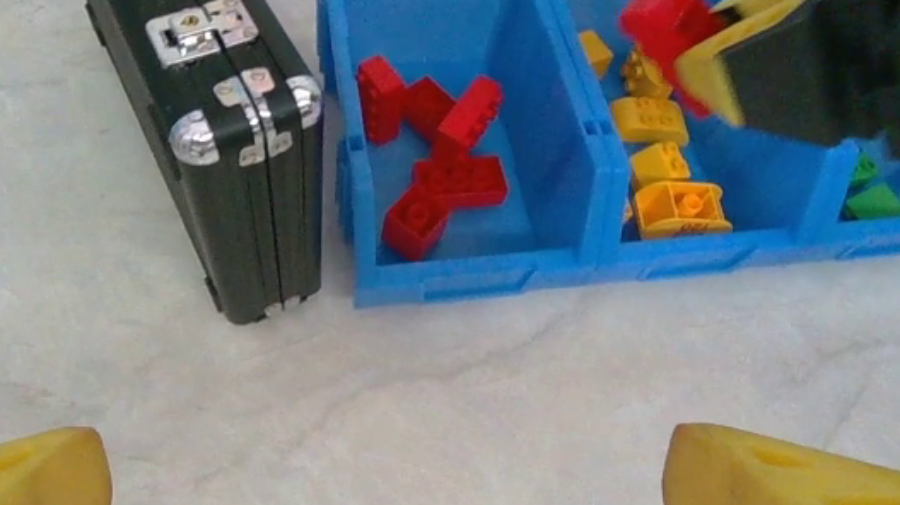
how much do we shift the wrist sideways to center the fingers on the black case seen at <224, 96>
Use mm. 61mm to the left, approximately.
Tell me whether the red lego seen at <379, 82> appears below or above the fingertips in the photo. The red lego seen at <379, 82> appears above the fingertips in the photo.
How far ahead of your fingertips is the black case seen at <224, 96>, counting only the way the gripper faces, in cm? Close to 18.8cm.
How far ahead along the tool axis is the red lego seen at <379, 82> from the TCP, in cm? It's 39.0cm.
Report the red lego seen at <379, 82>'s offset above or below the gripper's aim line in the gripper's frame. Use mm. It's 54mm down in the gripper's frame.
